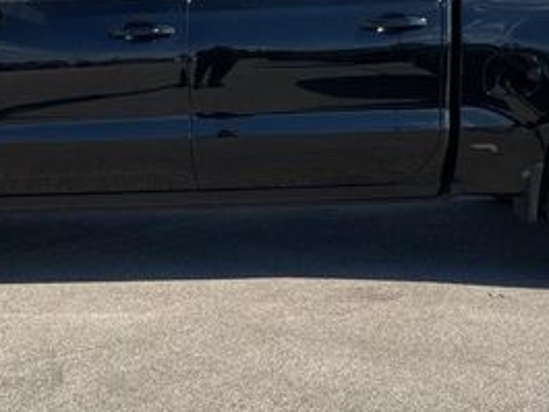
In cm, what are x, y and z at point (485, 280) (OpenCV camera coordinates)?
(108, 38, 539)

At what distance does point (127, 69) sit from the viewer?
4.74 metres

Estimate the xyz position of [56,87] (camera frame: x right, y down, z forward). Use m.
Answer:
(-0.99, -0.54, 4.73)

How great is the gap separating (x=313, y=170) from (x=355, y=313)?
701 millimetres

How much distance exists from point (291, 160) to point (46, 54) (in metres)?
1.23

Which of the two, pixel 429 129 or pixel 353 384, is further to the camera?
pixel 429 129

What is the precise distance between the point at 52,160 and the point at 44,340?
0.86 m

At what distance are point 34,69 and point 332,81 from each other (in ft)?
4.47

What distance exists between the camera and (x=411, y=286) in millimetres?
5276

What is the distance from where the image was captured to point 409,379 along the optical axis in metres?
4.08

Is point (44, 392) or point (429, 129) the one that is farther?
point (429, 129)

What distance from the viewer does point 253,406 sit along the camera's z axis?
3822 mm

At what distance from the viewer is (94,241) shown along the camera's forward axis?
6.11 m

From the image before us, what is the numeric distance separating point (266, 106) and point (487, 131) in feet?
3.49

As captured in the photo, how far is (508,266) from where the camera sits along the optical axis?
5.67 m

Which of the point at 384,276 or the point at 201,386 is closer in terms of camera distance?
the point at 201,386

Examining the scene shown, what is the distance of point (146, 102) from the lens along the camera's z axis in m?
4.79

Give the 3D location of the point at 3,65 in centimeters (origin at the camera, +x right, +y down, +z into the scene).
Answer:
(-123, -64, 469)

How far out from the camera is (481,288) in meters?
5.25

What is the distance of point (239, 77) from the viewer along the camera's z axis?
189 inches

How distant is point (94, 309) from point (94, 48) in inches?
47.7
